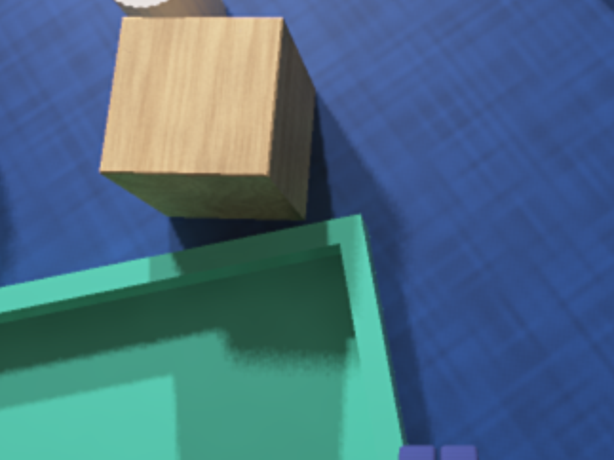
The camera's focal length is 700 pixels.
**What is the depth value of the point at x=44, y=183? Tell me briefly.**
Approximately 9.5 inches.

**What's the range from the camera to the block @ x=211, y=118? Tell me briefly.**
Depth: 7.3 inches.

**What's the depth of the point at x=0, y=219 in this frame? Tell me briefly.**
Roughly 9.5 inches.

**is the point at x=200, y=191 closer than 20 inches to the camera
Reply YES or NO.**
YES.

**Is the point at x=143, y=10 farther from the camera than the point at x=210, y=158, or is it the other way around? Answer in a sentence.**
That's the point at x=143, y=10.

